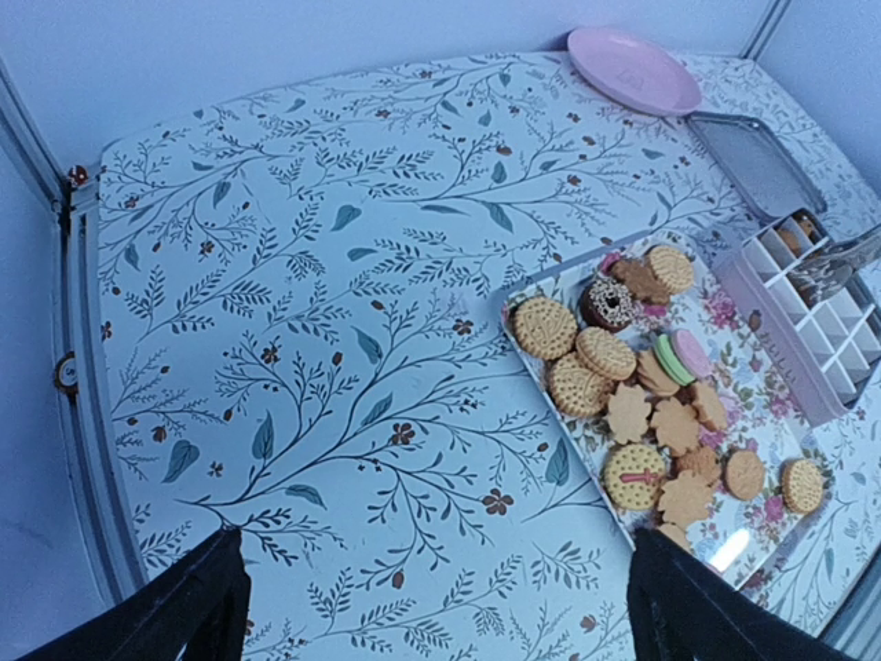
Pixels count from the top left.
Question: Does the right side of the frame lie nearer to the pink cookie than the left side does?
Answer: Yes.

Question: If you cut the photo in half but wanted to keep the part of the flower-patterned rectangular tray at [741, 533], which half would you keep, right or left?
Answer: Right.

